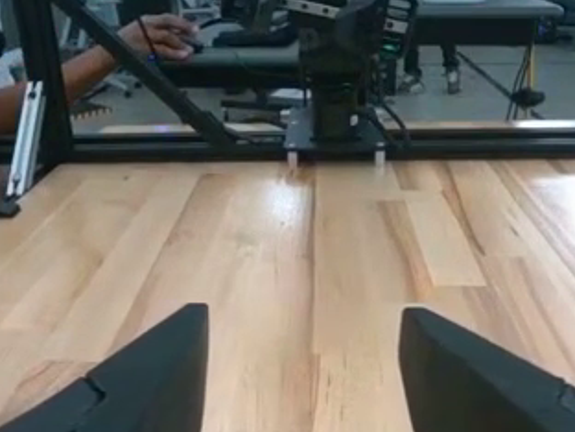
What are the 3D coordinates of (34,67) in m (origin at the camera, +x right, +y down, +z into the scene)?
(-0.317, -0.185, 0.732)

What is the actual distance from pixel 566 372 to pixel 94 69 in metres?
0.67

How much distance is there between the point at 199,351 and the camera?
3.57 inches

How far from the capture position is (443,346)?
8.7 centimetres

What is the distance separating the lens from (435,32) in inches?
42.39

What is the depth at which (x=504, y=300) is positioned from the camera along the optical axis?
46.3cm

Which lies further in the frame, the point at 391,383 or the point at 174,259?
the point at 174,259

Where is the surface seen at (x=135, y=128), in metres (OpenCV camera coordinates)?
(-0.221, -0.127, 0.856)

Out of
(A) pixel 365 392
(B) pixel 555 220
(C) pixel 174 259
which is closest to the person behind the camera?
(A) pixel 365 392

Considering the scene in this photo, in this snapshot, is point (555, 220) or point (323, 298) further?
point (555, 220)

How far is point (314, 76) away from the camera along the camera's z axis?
28.95 inches

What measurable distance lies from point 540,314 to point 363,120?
41.8cm

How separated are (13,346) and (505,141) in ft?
2.05

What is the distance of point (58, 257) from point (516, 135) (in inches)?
23.47

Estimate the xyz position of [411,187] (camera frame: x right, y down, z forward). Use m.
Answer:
(0.138, -0.032, 0.676)

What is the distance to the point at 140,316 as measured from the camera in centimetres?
45.0

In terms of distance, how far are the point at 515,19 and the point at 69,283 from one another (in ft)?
2.98

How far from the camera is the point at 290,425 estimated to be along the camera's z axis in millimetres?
346

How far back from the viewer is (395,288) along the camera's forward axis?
48.1 centimetres

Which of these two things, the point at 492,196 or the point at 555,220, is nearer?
the point at 555,220

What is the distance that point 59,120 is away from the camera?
2.504 feet

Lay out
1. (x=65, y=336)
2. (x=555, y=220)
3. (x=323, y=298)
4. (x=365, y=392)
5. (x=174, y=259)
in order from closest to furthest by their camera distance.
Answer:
(x=365, y=392)
(x=65, y=336)
(x=323, y=298)
(x=174, y=259)
(x=555, y=220)

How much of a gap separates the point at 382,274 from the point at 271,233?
0.12 metres
